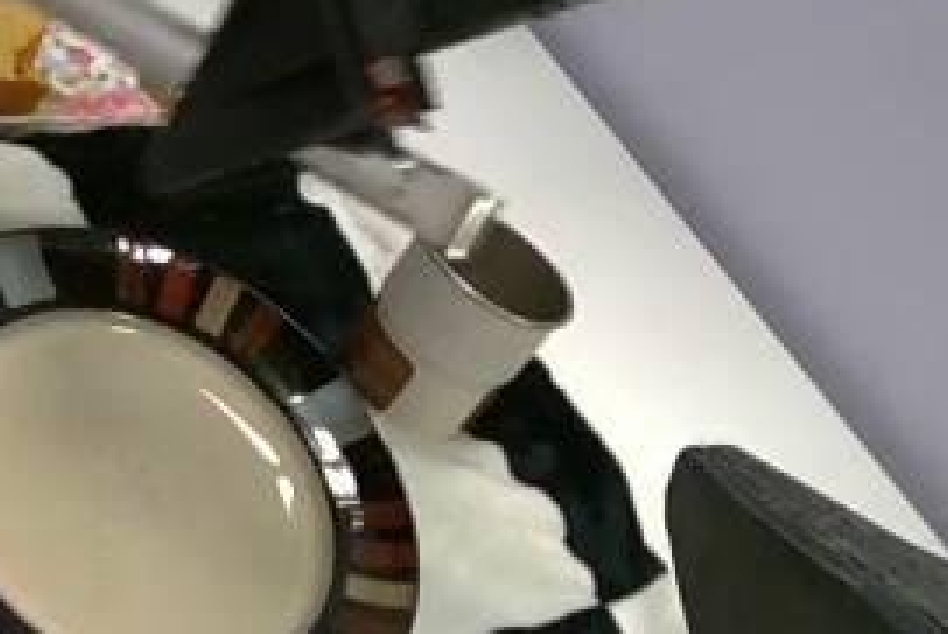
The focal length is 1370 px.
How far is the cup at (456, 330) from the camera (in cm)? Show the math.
Actual span: about 6.9 cm
Endpoints: (393, 270), (509, 381)
Span in pixels = sqrt((509 - 393)^2 + (381 - 270)^2) = 161 px
Depth = focal length * actual span / span in pixels = 1370 * 6.9 / 161 = 58.7 cm
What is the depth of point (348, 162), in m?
0.481
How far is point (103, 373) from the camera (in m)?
0.525
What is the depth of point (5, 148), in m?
0.570
